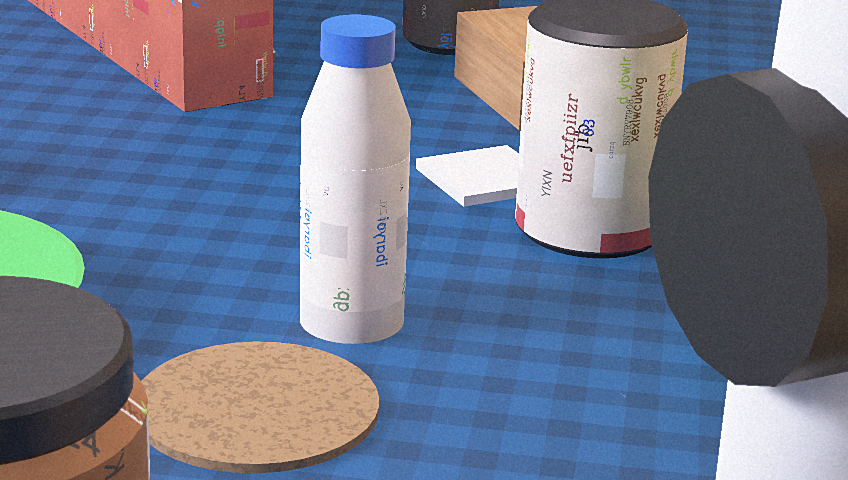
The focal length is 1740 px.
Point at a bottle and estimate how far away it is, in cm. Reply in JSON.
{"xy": [354, 186], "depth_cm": 70.3}
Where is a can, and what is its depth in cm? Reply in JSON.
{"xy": [595, 121], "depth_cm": 78.8}
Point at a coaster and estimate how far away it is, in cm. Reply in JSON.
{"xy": [258, 407], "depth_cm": 67.3}
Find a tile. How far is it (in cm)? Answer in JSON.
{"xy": [474, 174], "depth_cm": 89.6}
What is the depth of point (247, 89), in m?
0.995
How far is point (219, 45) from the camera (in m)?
0.975
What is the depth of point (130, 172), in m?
0.896
